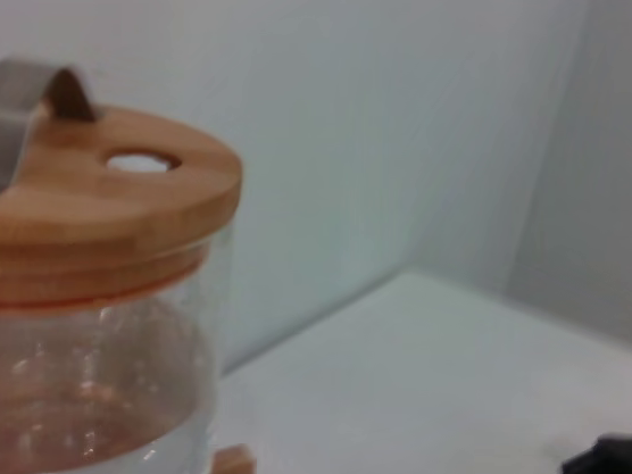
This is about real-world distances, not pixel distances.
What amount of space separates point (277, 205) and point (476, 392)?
285 millimetres

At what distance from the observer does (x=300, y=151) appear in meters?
0.664

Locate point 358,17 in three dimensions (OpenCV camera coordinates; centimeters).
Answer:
(4.0, -20.8, 66.2)

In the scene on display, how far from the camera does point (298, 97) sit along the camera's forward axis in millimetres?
633

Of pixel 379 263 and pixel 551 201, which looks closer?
pixel 379 263

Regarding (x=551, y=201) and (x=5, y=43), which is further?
(x=551, y=201)

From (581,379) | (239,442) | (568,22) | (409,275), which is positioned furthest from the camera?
(568,22)

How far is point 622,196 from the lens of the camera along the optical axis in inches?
45.45

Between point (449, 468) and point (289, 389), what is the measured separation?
0.550ft

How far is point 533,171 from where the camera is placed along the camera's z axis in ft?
4.057

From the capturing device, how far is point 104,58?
0.459m

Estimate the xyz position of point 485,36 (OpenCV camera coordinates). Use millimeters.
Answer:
(220, -259, 903)

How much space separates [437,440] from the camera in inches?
24.92

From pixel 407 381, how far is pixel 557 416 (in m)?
0.153

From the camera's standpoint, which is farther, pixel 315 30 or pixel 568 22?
pixel 568 22

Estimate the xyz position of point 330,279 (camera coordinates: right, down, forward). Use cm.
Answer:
(1.6, 4.8, 79.4)

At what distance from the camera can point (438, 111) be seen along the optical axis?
0.866 metres

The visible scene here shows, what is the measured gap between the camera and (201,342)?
0.632 m

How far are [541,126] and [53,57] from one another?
93.7 cm

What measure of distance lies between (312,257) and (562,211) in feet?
2.134

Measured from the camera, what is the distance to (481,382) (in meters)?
0.740

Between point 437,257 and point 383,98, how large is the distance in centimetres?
34.3

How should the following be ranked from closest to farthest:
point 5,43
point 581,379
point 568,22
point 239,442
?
1. point 5,43
2. point 239,442
3. point 581,379
4. point 568,22
